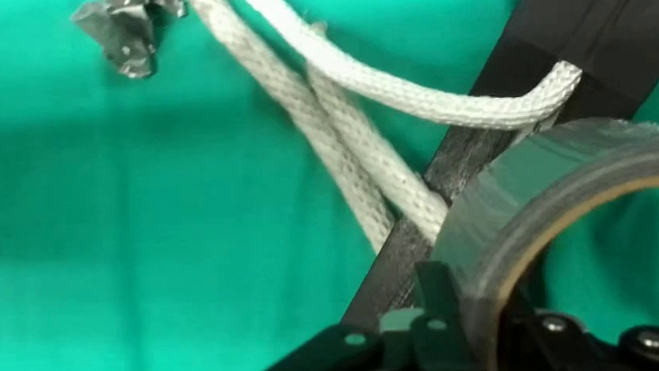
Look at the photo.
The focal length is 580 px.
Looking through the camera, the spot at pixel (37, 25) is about 37.9 cm away.
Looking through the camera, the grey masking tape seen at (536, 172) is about 14.1 cm away.
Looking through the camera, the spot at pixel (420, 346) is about 11.5 cm away.
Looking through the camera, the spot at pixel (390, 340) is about 12.6 cm away.
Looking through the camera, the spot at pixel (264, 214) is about 33.5 cm away.
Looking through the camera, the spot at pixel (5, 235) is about 40.3 cm away.
